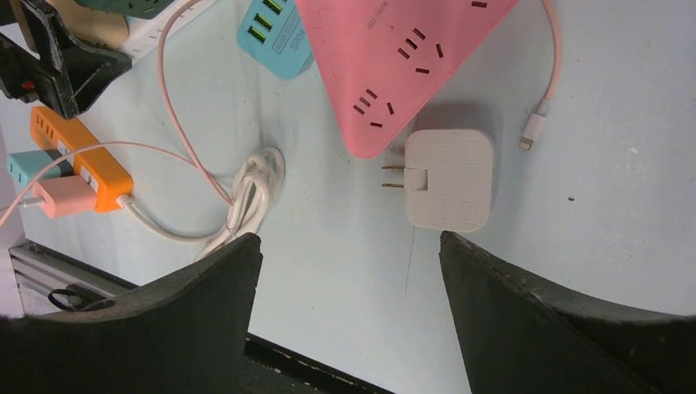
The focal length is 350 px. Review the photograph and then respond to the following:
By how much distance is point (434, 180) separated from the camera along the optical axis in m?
0.225

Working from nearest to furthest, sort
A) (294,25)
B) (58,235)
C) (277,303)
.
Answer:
(294,25) → (277,303) → (58,235)

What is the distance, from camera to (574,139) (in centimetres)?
19.8

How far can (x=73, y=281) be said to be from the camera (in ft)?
1.765

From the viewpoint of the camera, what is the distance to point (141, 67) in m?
0.361

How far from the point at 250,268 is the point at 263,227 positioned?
0.198 m

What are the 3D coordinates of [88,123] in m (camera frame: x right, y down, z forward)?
(-0.324, -0.093, 0.431)

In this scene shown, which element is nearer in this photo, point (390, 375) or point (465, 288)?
point (465, 288)

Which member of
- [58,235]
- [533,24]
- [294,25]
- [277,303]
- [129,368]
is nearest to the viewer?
[129,368]

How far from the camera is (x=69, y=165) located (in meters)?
0.407

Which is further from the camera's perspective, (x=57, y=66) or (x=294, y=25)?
(x=57, y=66)

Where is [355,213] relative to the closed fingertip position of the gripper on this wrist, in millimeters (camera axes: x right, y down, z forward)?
(4, -6, 127)

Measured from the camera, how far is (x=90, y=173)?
0.395 m

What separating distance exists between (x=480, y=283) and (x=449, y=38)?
5.42 inches

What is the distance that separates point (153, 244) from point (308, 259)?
227 millimetres

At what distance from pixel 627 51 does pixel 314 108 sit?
7.68 inches

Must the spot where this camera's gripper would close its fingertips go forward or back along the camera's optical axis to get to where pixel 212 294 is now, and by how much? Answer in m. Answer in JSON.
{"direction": "back", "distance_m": 0.053}

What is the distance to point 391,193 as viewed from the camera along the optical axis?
0.850ft

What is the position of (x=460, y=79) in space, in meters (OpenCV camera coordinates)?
(0.069, -0.074, 0.219)

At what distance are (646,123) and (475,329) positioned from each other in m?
0.159

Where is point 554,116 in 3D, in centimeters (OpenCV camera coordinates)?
(11.6, -4.7, 20.0)

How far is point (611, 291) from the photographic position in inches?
8.08

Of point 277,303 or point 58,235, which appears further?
point 58,235

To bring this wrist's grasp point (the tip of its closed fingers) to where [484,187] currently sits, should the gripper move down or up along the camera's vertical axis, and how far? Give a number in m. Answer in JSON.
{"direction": "up", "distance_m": 0.024}

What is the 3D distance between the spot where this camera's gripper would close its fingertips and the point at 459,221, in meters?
0.103

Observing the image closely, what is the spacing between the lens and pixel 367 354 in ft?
0.987

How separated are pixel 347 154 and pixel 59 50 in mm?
219
